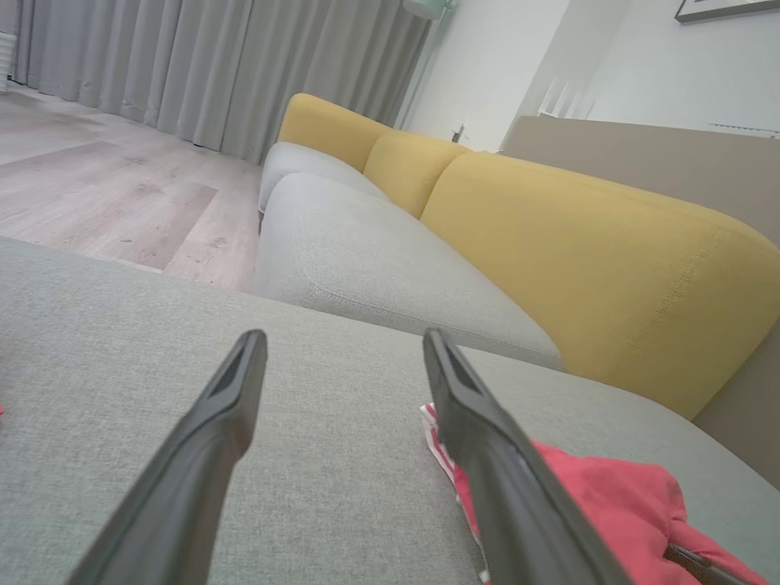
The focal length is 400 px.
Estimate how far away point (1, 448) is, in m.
0.170
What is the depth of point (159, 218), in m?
1.527
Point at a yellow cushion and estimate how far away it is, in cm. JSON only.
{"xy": [647, 279], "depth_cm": 69.1}
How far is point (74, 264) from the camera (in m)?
0.349
